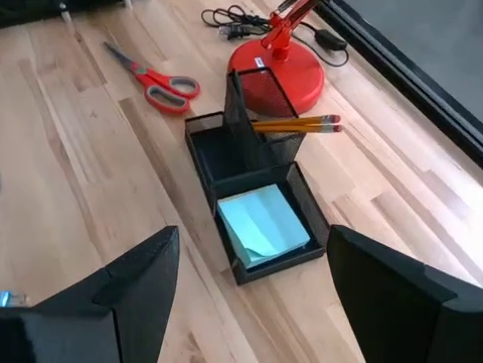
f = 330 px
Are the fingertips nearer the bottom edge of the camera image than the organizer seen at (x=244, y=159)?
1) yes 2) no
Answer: 1)
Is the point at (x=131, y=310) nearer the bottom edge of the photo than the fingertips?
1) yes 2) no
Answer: 1)
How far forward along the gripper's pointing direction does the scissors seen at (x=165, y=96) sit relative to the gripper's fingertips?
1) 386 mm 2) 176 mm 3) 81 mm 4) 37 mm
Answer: 1)
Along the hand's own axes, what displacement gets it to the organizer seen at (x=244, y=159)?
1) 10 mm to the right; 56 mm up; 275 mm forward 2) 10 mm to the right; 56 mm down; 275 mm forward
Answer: 2)
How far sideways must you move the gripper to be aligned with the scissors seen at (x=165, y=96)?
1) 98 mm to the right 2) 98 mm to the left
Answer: 2)
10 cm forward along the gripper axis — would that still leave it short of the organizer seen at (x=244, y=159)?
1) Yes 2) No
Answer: 1)
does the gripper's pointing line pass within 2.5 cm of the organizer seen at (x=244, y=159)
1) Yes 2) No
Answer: 2)
